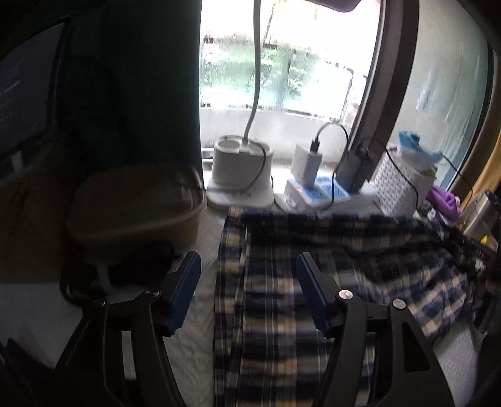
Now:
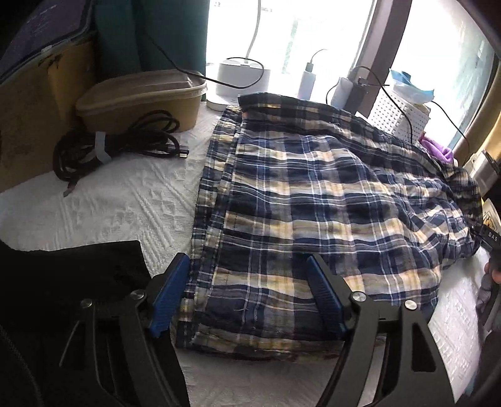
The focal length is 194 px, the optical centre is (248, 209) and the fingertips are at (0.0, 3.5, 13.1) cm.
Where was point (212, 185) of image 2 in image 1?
[226, 333]
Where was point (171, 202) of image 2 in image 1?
[189, 344]
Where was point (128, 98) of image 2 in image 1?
[128, 230]
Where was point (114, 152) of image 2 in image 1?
[118, 281]
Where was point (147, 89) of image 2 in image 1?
[147, 215]
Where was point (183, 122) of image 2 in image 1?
[186, 242]
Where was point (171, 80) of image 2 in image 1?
[169, 199]
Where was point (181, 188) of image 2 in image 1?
[196, 329]
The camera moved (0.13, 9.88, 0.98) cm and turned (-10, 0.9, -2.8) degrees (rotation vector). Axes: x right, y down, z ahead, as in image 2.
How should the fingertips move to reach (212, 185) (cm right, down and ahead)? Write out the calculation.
Same point in image 1: (226, 333)
Lens distortion: too large to triangulate
Estimated depth ≈ 15.5 cm
Right of the camera = (x − centre x) × depth ÷ focal length = (212 − 248) × 15.5 ÷ 194 = -2.9 cm
Down from the camera = (y − centre y) × depth ÷ focal length = (185 − 209) × 15.5 ÷ 194 = -1.9 cm
Offset = (right, down, depth) − fingertips = (-2.9, -1.9, 15.5) − (0.0, 3.5, 13.1) = (-2.9, -5.4, 2.4) cm
Would closing now pinch that exact spot? no
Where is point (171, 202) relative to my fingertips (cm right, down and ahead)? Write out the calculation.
Same point in image 1: (189, 344)
Lens distortion: too large to triangulate
Estimated depth ≈ 14.6 cm
Right of the camera ≈ -6.2 cm
Down from the camera ≈ -0.6 cm
Offset = (right, down, depth) − fingertips = (-6.2, -0.6, 14.6) − (0.0, 3.5, 13.1) = (-6.2, -4.1, 1.5) cm
Would closing now pinch that exact spot? no
